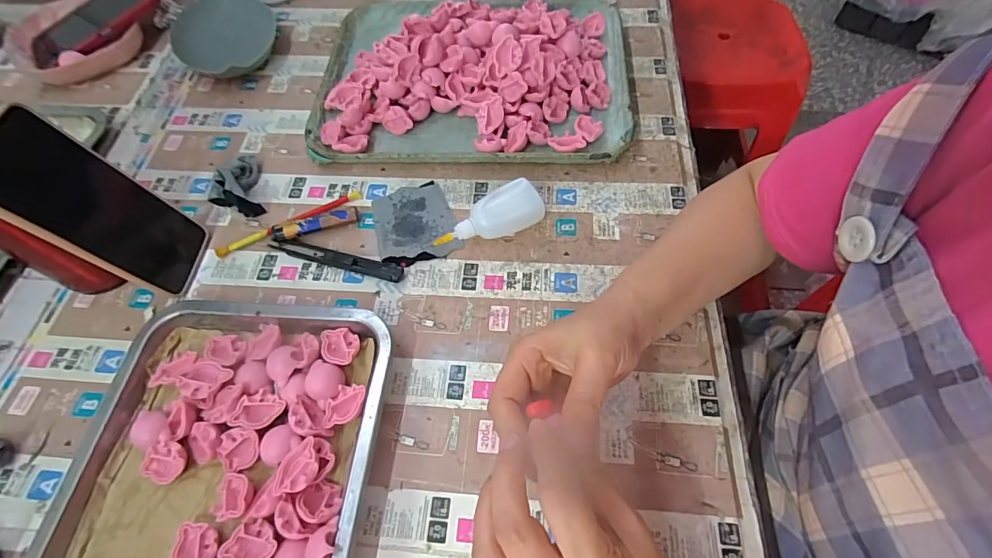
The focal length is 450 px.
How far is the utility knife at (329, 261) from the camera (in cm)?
41.4
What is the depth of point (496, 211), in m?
0.400
